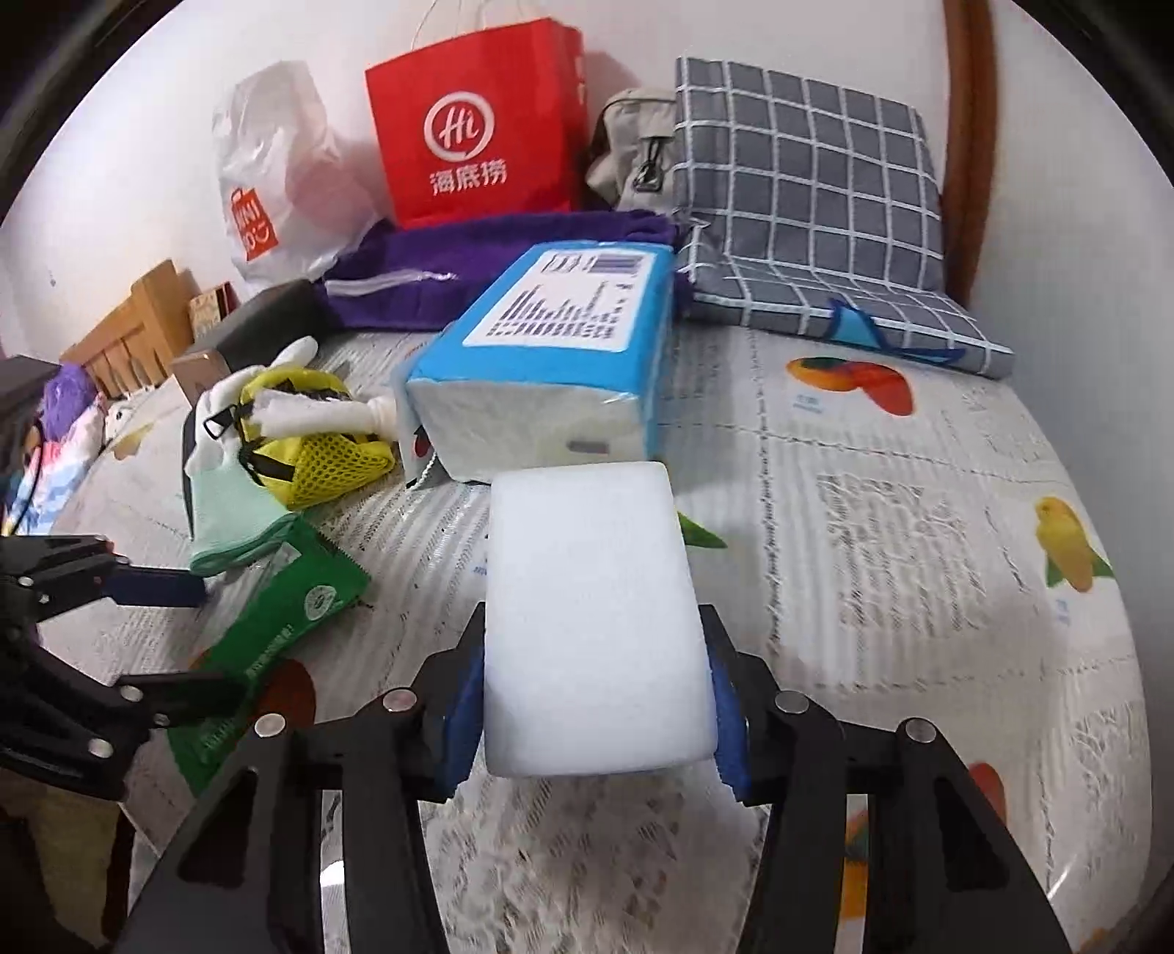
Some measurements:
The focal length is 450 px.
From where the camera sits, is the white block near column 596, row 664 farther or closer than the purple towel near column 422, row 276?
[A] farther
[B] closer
B
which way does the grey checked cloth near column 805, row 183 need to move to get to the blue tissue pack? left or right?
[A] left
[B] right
A
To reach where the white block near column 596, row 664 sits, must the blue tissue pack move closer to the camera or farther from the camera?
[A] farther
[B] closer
B
